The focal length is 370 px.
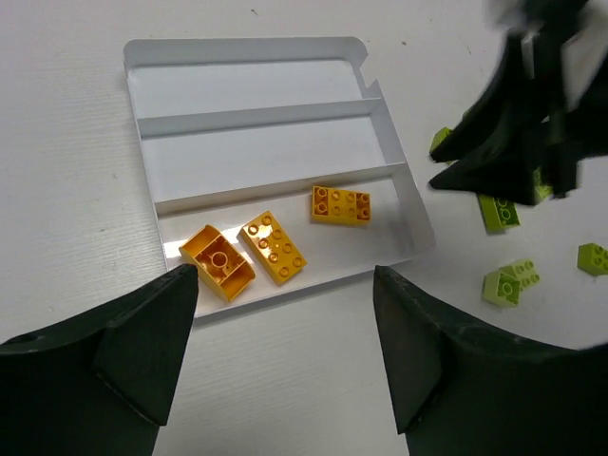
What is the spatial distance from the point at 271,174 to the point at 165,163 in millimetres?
104

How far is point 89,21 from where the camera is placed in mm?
375

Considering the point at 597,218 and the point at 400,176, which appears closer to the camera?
the point at 400,176

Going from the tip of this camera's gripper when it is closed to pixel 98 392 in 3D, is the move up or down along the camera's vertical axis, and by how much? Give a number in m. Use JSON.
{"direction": "down", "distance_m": 0.017}

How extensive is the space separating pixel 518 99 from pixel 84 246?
1.127 ft

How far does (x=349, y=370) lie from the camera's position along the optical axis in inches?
14.09

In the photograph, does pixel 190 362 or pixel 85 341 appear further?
pixel 190 362

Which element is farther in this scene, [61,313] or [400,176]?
[400,176]

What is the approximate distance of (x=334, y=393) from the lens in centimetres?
34.8

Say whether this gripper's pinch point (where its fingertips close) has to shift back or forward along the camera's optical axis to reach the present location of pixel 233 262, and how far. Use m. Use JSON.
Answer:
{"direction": "forward", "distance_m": 0.178}

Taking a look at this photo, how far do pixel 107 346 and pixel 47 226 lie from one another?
0.949 ft

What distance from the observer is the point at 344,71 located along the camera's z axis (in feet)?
1.489

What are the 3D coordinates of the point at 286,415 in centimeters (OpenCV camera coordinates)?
(-0.9, 16.4, 33.0)

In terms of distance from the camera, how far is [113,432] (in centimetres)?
8.4

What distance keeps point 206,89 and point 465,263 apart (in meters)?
0.349

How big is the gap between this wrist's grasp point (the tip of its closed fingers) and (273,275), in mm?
203

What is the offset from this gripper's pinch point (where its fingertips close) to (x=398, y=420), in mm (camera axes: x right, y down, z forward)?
(36, 40, -38)

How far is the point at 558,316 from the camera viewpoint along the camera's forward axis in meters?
0.455

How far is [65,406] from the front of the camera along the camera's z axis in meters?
0.067

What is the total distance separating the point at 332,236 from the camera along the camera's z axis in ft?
1.276

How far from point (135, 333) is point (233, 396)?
25.5 centimetres

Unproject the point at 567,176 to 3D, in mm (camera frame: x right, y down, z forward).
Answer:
(168, -34, 228)

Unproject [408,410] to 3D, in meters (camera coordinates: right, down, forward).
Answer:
(0.031, 0.049, 0.102)

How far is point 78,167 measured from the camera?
333 mm

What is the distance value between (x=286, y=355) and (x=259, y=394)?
41 millimetres

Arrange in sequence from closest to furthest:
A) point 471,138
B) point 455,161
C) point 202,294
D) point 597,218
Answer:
1. point 471,138
2. point 455,161
3. point 202,294
4. point 597,218

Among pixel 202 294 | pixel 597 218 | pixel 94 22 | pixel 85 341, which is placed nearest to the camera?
pixel 85 341
